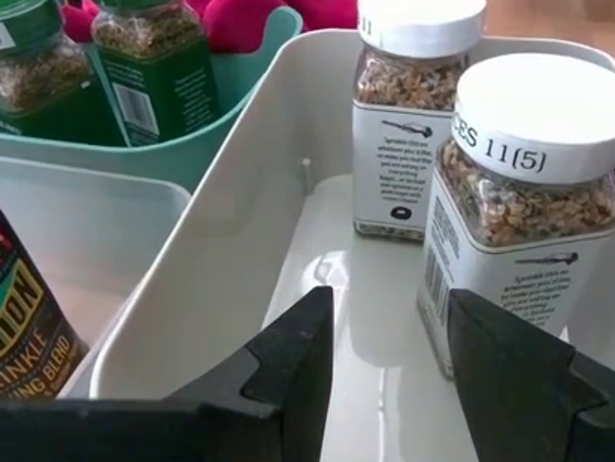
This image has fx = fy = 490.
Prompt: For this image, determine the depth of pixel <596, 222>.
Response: That's 12.6 cm.

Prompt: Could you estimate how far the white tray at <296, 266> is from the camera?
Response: I'd estimate 23.4 cm.

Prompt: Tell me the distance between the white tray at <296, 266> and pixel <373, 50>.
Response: Best guess: 10.6 cm.

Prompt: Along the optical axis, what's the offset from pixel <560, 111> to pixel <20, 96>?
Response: 8.9 cm.

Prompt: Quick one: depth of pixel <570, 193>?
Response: 12.2 cm from the camera.

